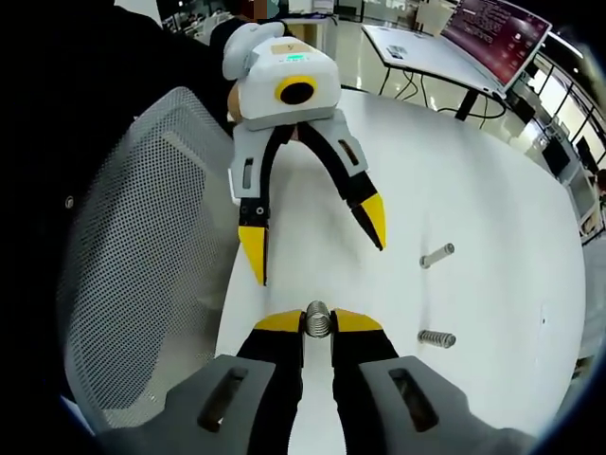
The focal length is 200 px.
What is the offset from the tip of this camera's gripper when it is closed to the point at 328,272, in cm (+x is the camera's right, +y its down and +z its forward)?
(1.5, -0.8, 9.4)

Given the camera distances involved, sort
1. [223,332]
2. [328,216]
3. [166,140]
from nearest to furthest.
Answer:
[166,140] < [223,332] < [328,216]

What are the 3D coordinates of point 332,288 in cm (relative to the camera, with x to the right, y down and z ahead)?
(2.4, 7.1, 21.2)

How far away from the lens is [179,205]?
192mm

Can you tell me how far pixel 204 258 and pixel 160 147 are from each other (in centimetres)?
14.6

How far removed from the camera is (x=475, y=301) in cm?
19.2

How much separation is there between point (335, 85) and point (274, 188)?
0.576 ft

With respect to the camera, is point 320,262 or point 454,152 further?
point 454,152

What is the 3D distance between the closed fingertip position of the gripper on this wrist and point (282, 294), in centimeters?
9.3

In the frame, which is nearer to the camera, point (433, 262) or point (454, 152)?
point (433, 262)

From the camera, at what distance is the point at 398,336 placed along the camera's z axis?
0.605ft

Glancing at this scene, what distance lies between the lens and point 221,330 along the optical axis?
19.1 centimetres

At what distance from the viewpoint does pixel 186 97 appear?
0.504 feet

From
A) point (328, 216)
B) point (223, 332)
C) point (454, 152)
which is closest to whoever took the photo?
point (223, 332)

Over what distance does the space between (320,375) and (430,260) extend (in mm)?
178

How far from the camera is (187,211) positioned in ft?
0.667

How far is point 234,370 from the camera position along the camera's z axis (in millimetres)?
50

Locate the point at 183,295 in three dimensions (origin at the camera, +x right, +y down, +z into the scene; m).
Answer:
(-0.154, 0.086, 0.196)

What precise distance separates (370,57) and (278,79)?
2.312m

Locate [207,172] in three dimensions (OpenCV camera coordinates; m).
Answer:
(-0.129, -0.064, 0.223)

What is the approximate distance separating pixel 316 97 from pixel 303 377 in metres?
0.258

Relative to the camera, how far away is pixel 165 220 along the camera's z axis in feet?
0.579

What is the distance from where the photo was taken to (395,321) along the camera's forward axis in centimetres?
19.2

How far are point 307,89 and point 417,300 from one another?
0.237 meters

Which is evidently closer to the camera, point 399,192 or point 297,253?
point 297,253

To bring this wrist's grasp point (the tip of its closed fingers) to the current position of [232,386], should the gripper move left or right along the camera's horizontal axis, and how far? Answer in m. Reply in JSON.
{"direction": "left", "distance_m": 0.029}

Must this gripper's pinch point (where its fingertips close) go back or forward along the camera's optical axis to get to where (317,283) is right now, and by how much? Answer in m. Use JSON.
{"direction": "forward", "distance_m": 0.089}
